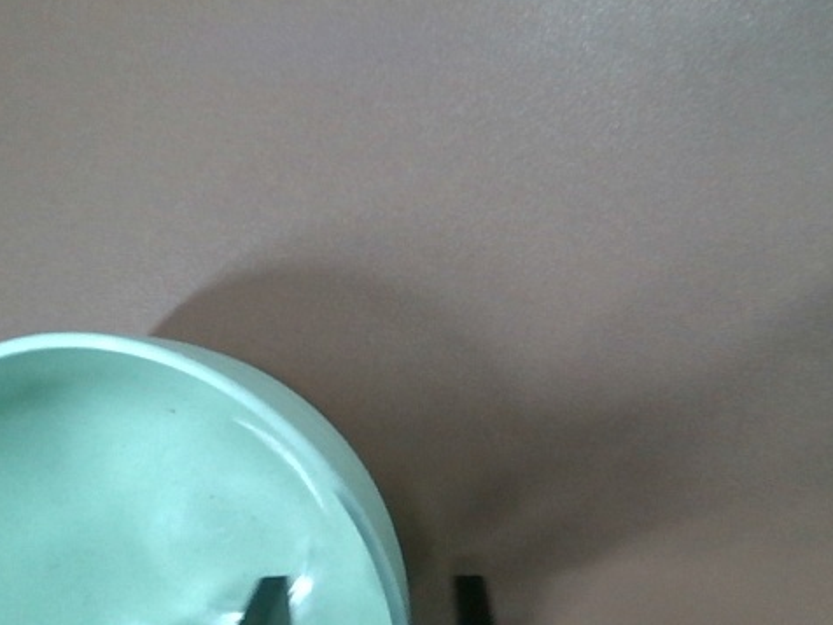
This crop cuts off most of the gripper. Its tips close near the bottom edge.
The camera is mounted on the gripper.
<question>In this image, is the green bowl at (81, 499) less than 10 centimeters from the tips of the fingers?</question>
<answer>yes</answer>
